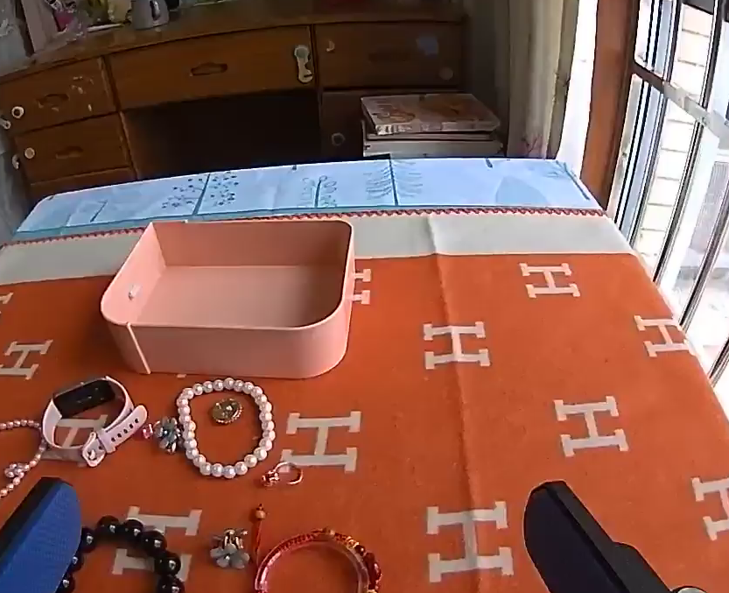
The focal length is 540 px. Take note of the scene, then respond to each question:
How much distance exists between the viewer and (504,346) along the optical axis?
1.236ft

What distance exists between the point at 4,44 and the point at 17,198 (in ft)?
1.593

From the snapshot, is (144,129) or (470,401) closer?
(470,401)

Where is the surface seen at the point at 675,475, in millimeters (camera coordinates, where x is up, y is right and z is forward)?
(-106, 199, 284)

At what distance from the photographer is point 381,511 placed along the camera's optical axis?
28.0cm

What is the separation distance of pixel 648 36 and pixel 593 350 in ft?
2.580

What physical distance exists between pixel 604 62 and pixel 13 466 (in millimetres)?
1070

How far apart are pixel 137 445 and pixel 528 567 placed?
24.9 cm

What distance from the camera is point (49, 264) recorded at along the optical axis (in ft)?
1.584

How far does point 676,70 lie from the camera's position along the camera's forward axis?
0.738m

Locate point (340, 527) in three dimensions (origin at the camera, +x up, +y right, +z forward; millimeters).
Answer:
(-125, -11, 272)

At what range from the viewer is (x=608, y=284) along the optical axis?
1.410 feet

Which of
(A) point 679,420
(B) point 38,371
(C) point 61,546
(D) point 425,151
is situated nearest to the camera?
(C) point 61,546

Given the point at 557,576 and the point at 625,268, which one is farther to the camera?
the point at 625,268

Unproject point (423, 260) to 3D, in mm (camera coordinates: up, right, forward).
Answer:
(31, 51, 459)

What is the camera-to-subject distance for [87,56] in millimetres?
1086

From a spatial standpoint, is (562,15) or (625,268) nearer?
(625,268)

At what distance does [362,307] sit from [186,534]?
0.704 feet

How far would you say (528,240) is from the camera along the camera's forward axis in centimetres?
48.0

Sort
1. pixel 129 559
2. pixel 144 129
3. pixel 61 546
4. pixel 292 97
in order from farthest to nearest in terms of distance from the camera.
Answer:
pixel 292 97, pixel 144 129, pixel 129 559, pixel 61 546

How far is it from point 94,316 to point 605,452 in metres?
0.408

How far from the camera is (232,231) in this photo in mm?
436

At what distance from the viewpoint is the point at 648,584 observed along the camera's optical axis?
7.2 cm
